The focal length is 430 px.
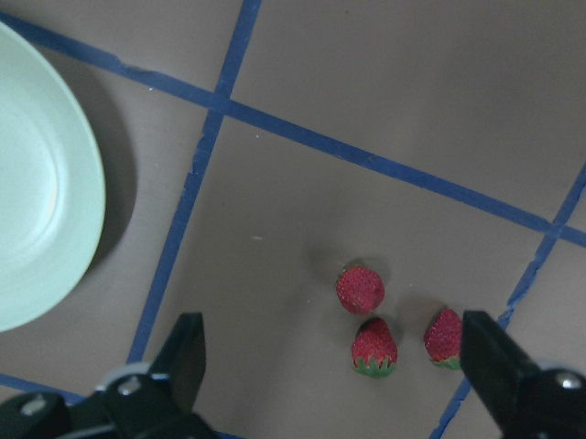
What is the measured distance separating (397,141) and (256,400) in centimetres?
21.3

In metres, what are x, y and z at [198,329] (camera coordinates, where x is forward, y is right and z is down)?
(0.137, -0.033, 0.036)

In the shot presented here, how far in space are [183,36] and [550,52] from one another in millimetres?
220

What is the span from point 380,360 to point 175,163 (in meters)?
0.183

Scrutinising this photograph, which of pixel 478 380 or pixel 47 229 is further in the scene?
pixel 47 229

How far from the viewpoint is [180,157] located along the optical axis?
267mm

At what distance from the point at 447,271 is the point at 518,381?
19.6cm

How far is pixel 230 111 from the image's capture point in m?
0.260

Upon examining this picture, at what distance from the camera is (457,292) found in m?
0.302

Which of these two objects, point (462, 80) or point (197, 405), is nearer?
point (462, 80)

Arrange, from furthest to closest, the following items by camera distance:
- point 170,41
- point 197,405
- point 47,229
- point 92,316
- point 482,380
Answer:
point 197,405
point 92,316
point 47,229
point 170,41
point 482,380

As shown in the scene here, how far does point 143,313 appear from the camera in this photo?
296 mm

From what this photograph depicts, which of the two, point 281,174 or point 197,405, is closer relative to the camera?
point 281,174

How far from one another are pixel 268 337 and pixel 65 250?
0.146 m

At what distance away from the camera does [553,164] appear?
0.278 m

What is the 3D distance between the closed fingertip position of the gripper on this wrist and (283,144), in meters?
0.139

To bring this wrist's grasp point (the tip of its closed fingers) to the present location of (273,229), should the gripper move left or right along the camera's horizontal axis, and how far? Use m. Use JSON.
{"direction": "left", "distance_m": 0.029}

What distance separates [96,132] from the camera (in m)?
0.260

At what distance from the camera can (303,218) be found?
0.281m

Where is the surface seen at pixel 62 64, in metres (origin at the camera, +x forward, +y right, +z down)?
(0.248, -0.138, -0.090)

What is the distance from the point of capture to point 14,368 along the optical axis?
0.996ft

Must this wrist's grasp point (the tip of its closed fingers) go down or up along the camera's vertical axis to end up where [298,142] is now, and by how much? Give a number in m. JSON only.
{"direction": "up", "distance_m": 0.086}

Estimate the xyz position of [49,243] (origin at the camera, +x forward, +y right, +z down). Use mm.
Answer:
(270, -158, 16)

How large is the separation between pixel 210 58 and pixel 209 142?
0.049 m

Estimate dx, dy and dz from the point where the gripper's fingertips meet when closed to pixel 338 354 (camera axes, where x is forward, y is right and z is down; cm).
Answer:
(15.3, 1.6, 6.1)

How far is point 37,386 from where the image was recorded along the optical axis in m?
0.309

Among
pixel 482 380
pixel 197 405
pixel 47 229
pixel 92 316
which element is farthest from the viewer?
pixel 197 405
